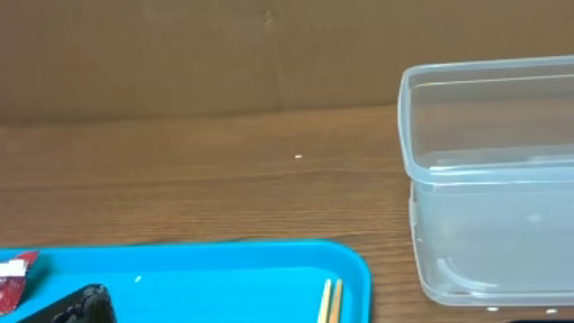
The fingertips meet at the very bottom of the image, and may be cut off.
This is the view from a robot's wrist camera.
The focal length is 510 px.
**Current distance from fingertips to the large teal tray seen at (214, 301)?**
295 millimeters

